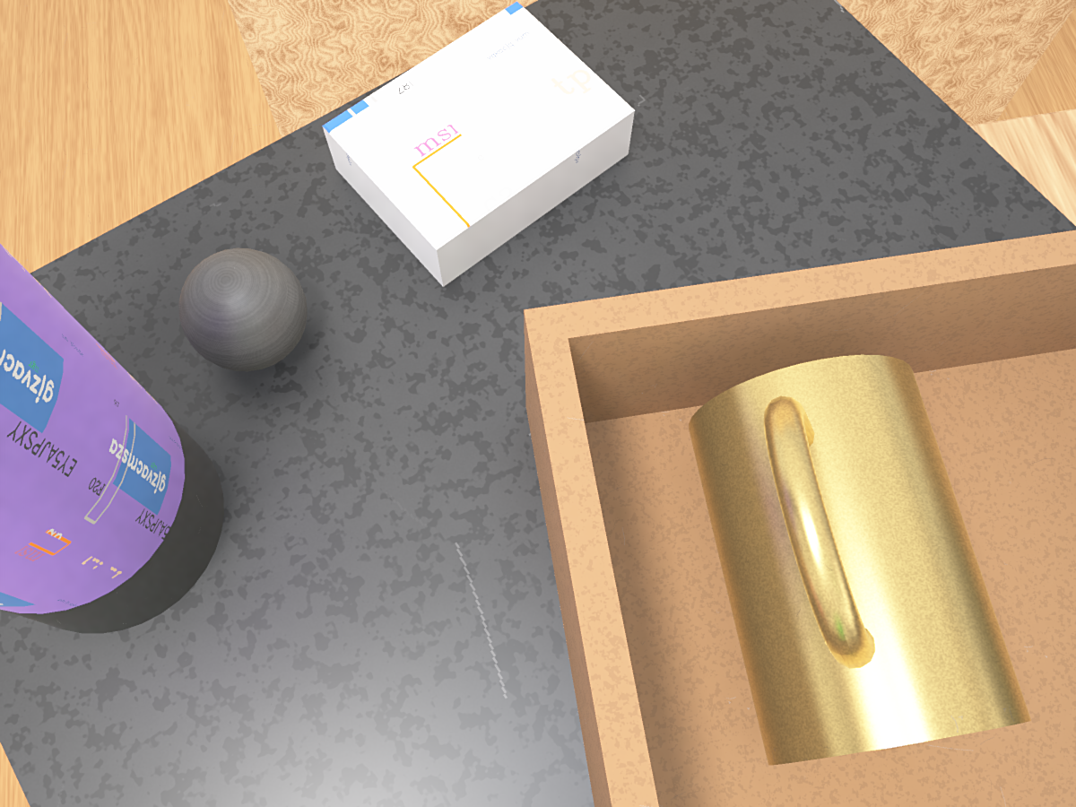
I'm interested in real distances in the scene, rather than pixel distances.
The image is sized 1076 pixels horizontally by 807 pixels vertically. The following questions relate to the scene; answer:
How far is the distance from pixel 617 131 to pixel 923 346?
136mm

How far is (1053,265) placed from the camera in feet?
0.911

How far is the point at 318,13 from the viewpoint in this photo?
62.6 centimetres

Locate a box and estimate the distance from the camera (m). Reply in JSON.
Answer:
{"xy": [480, 141], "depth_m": 0.350}

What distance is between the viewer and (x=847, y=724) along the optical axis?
23.8cm

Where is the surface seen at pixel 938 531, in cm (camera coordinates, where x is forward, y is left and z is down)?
(25.3, -10.7, 3.4)

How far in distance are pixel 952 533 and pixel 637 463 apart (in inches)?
4.24

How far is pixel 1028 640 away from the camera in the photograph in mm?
308

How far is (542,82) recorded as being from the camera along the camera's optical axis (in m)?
0.360

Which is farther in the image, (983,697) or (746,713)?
(746,713)

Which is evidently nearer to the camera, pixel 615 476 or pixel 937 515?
pixel 937 515

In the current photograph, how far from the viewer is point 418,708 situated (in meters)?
0.302

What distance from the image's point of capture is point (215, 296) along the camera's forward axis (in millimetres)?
310

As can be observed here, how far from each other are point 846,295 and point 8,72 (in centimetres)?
137.2

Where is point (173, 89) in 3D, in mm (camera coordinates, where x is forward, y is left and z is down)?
(1286, 495, -426)

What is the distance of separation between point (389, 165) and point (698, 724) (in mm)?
220

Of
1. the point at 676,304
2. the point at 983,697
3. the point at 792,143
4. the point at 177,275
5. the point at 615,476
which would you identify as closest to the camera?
the point at 983,697

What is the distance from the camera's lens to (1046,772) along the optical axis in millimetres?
293
